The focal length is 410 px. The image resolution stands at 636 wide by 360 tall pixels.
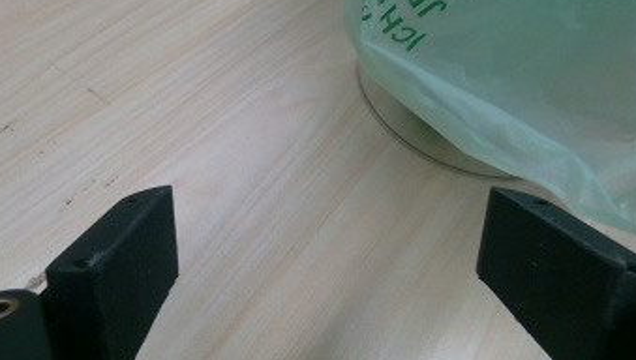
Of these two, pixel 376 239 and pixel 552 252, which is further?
pixel 376 239

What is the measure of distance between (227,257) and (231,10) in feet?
0.565

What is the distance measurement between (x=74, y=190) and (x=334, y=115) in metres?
0.138

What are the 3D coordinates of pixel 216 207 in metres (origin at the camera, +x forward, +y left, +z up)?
(0.189, 0.048, -0.013)

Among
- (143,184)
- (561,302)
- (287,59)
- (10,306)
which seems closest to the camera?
(10,306)

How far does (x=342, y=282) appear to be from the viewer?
7.02 inches

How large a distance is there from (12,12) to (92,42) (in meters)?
0.060

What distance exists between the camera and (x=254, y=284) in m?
0.173

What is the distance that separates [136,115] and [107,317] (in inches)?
6.68

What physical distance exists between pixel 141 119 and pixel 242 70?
0.065m

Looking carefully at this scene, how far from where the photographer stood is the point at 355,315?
6.75 inches

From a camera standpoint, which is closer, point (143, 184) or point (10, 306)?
point (10, 306)

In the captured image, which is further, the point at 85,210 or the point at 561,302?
the point at 85,210

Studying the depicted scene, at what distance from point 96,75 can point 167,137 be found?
0.204 feet

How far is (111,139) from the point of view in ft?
0.660

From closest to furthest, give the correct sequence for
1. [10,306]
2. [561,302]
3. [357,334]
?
[10,306], [561,302], [357,334]

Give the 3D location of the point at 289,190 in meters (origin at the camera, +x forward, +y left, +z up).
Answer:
(0.199, 0.014, -0.005)

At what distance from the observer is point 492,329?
0.177m

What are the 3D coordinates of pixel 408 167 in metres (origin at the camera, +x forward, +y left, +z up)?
(0.216, -0.046, 0.006)

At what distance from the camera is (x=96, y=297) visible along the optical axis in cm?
6.2

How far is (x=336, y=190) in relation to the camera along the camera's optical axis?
0.203 meters

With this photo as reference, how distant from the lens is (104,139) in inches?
7.89

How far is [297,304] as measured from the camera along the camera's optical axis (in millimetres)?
171
